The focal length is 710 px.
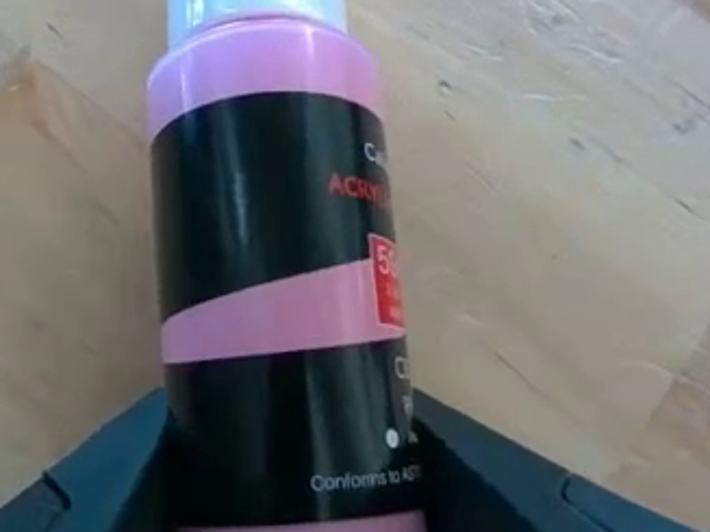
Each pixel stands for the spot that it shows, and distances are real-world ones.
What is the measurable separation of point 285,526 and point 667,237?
0.290 feet

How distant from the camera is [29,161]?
109 mm

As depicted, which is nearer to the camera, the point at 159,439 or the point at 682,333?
the point at 159,439

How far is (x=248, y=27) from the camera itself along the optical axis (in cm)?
8.8

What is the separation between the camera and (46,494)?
2.59 inches

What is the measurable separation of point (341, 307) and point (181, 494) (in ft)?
0.097

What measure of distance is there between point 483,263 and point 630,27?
0.055m

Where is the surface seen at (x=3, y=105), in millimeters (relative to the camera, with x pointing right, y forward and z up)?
(-58, 110, 27)

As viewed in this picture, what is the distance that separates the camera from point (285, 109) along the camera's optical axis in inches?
3.35

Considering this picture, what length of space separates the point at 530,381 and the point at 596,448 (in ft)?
0.048

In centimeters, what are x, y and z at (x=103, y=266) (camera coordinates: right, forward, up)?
(-4.0, 10.7, 0.0)

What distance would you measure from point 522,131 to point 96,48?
7.5 cm

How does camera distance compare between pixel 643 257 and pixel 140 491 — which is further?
pixel 643 257

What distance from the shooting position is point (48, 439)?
0.099m

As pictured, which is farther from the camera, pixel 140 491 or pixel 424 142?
pixel 424 142

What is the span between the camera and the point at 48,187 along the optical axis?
109 mm

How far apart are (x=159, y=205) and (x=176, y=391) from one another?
0.025m

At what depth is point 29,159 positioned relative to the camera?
10.9 centimetres

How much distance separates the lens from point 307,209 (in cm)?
8.3

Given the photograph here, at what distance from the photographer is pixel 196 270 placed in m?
0.084

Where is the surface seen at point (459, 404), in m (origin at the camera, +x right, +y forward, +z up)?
(0.016, 0.115, -0.022)
